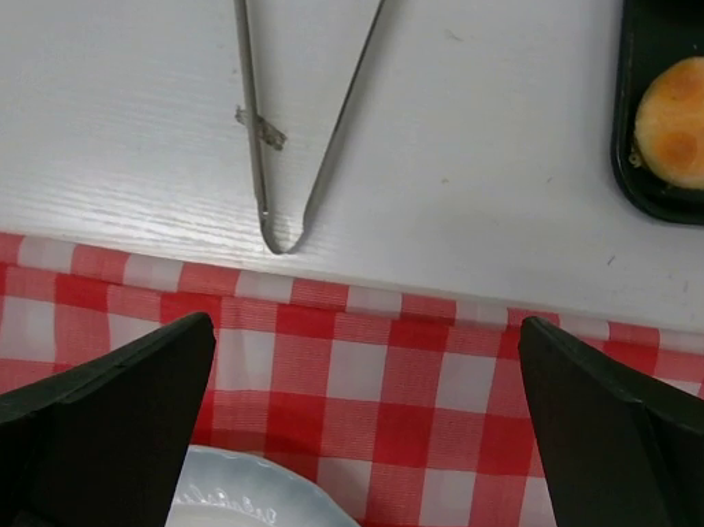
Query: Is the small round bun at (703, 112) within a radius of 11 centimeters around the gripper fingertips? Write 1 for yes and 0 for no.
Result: 0
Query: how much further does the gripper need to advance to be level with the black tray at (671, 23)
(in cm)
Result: about 21.5 centimeters
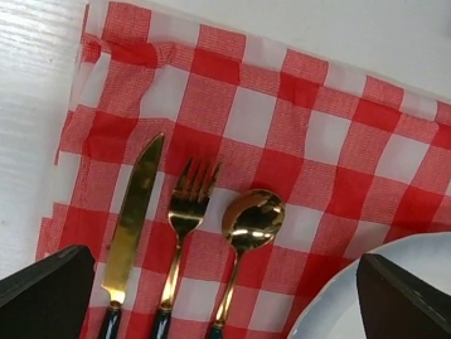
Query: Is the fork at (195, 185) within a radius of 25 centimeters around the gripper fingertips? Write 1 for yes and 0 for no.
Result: 1
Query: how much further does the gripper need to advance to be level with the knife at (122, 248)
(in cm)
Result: about 9.1 centimeters
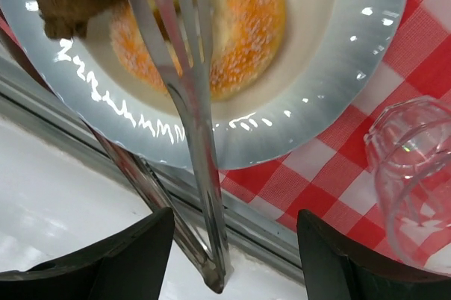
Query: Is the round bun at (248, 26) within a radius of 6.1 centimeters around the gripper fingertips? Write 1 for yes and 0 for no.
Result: 0
